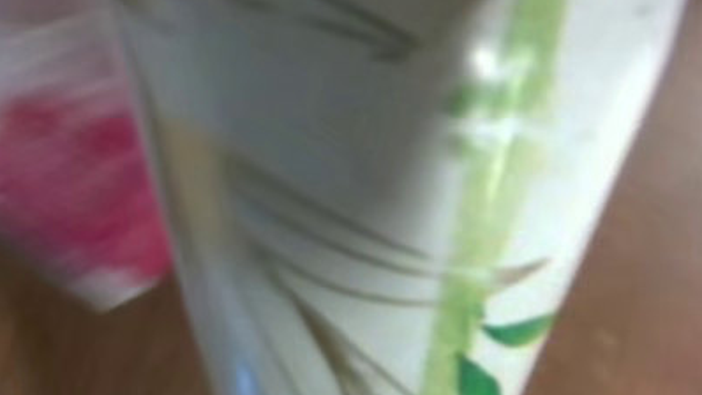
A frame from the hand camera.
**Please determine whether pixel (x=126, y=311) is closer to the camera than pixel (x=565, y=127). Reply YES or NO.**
NO

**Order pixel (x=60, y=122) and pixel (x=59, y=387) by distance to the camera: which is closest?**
Pixel (x=60, y=122) is closer to the camera.

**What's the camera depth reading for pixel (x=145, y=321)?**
20.2 cm from the camera.

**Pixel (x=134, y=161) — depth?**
About 12.4 cm.

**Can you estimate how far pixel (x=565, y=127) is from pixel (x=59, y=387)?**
20.1 cm

